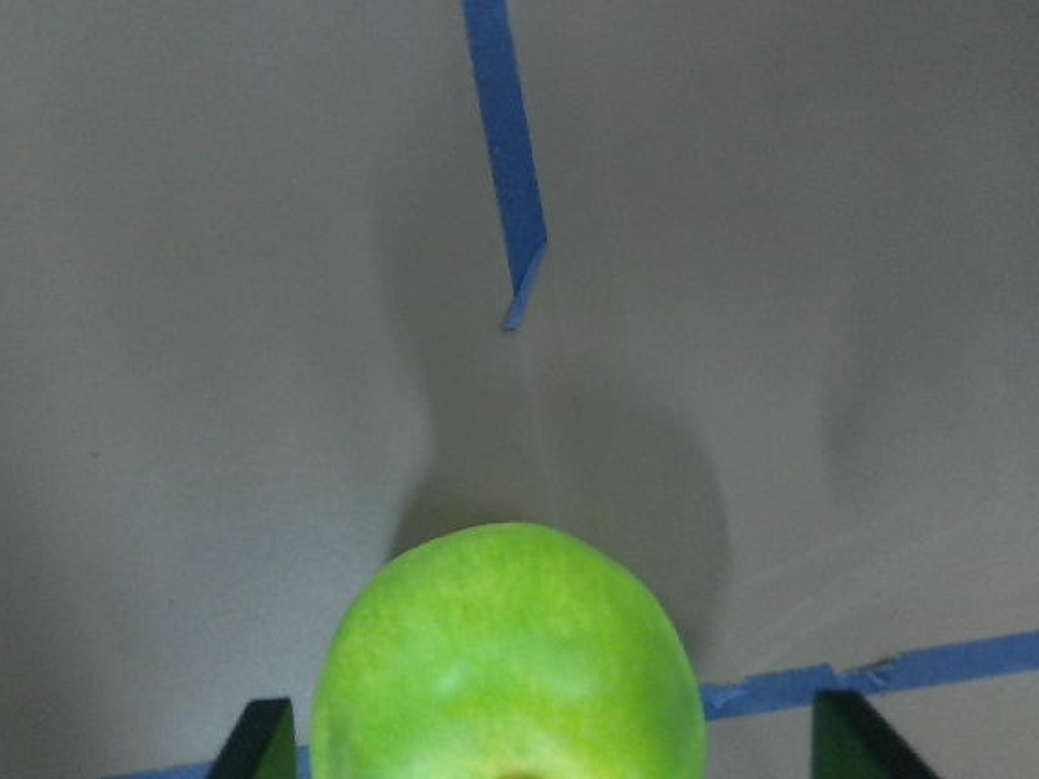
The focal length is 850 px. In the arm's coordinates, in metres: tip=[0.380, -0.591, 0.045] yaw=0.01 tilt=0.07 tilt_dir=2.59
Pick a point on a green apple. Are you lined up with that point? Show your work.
Green apple: at (507, 670)
Where the gripper would land: (548, 714)
Error right in the image: about -0.007 m
Error up in the image: about 0.010 m
Image right, in the arm's axes = (cos(yaw), sin(yaw)) = (cos(0.01), sin(0.01)) = (1.000, 0.010)
Image up, in the arm's axes = (-sin(yaw), cos(yaw)) = (-0.010, 1.000)
Move = error right * image right + error up * image up = -0.007 * (1.000, 0.010) + 0.010 * (-0.010, 1.000) = (-0.007, 0.010) m
Goal = tip + move = (0.380, -0.591) + (-0.007, 0.010) = (0.373, -0.581) m
Length of the move = sqrt((-0.007)^2 + 0.010^2) = 0.012 m
Lined up (within 0.02 m)? 0.012 < 0.02, so yes
